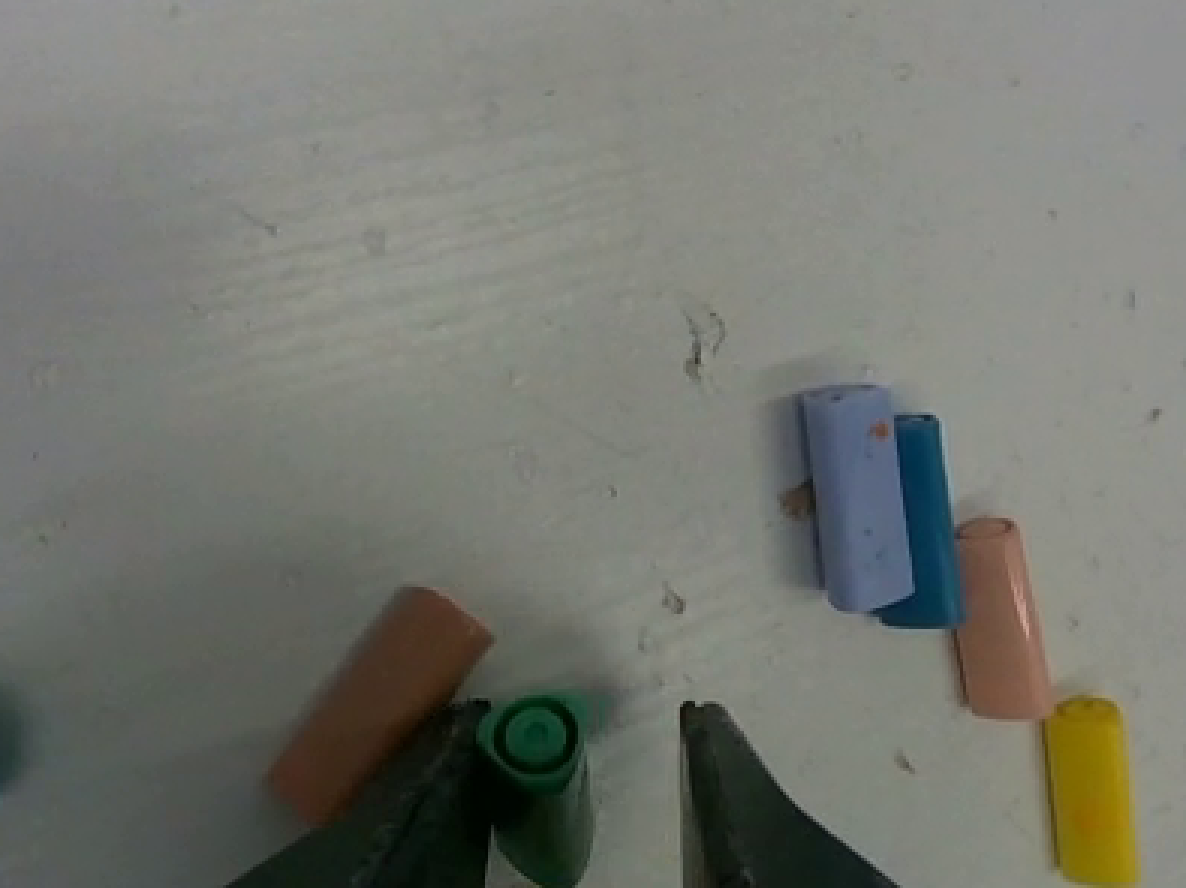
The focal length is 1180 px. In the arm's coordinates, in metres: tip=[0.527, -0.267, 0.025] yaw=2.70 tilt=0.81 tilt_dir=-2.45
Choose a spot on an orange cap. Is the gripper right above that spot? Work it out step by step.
Orange cap: pixel (997, 648)
Going straight down, the gripper lands at: (575, 699)
Offset right in the picture ≈ 0.066 m
Offset up in the picture ≈ 0.001 m
Picture right, in the arm's axes = (cos(yaw), sin(yaw)) = (cos(2.70), sin(2.70)) = (-0.904, 0.427)
Picture up, in the arm's axes = (-sin(yaw), cos(yaw)) = (-0.427, -0.904)
Move = offset right × picture right + offset up × picture up = 0.066 × (-0.904, 0.427) + 0.001 × (-0.427, -0.904) = (-0.060, 0.027) m
Goal = tip + move = (0.527, -0.267) + (-0.060, 0.027) = (0.467, -0.240) m
Length of the move = √((-0.060)² + 0.027²) = 0.066 m
Lined up (within 0.02 m)? 0.066 ≥ 0.02, so no
